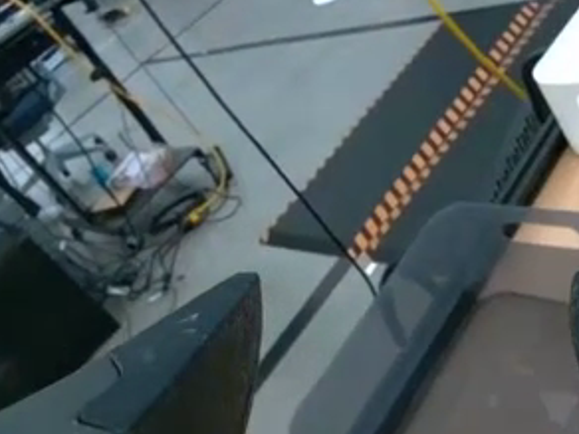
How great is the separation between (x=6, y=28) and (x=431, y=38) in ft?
5.506

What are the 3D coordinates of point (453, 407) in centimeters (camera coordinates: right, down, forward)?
(10.6, 12.2, 40.7)

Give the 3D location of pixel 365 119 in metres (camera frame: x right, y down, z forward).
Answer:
(0.308, -0.386, 2.526)

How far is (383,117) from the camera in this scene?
246.5 cm

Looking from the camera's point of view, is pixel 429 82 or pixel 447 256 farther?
pixel 429 82

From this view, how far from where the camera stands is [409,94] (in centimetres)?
250.7

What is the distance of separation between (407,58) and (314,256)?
1.124m

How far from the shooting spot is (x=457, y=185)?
1874 millimetres

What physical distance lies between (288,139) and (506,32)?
3.298ft

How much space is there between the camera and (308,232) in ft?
7.344

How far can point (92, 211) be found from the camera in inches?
109.61

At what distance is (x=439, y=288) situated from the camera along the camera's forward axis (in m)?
0.439

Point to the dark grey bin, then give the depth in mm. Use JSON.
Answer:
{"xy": [478, 363], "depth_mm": 420}

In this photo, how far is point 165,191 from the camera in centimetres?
287.8

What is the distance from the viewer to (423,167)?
2065mm

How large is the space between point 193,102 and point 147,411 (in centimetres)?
368.8

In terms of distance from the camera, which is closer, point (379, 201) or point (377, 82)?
point (379, 201)

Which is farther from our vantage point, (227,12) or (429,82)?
(227,12)
